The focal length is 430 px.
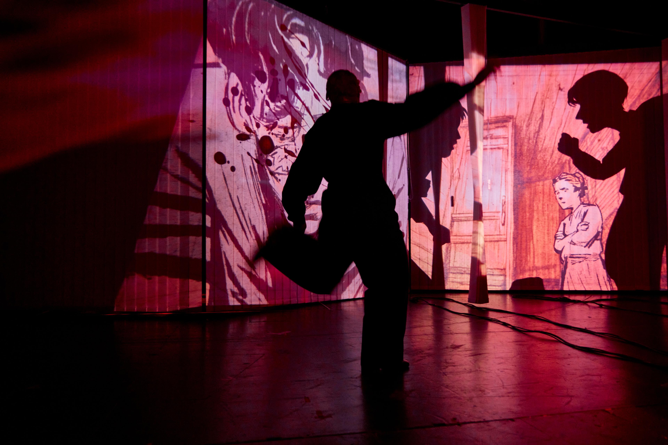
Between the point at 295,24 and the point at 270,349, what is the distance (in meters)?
3.00

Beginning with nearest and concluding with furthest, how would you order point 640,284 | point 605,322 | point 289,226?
point 289,226, point 605,322, point 640,284

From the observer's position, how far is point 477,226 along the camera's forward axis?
4066 millimetres

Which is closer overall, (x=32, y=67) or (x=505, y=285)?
(x=32, y=67)

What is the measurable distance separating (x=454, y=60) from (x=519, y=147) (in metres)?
1.22

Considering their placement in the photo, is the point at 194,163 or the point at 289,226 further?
the point at 194,163

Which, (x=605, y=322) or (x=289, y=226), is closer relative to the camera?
(x=289, y=226)

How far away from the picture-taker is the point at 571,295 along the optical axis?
467cm

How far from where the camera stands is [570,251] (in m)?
4.76

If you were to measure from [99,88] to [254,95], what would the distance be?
3.95 ft

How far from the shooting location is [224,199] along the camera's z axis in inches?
140

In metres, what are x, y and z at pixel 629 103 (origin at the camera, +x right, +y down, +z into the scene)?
(3.28, -1.32, 4.79)

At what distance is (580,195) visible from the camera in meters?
4.74

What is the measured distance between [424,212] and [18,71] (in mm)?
3924

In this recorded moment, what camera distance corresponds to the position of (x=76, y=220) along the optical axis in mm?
3354

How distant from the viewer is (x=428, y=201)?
16.0 feet

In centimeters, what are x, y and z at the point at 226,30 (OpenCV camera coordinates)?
(-90, -159, 358)

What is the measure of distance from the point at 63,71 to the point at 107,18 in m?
0.54

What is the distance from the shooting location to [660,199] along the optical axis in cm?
470

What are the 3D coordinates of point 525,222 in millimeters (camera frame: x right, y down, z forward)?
(2123, -3, 4781)

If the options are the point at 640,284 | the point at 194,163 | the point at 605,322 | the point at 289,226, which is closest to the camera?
the point at 289,226

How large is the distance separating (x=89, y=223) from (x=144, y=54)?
1406mm

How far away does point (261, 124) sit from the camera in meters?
3.74
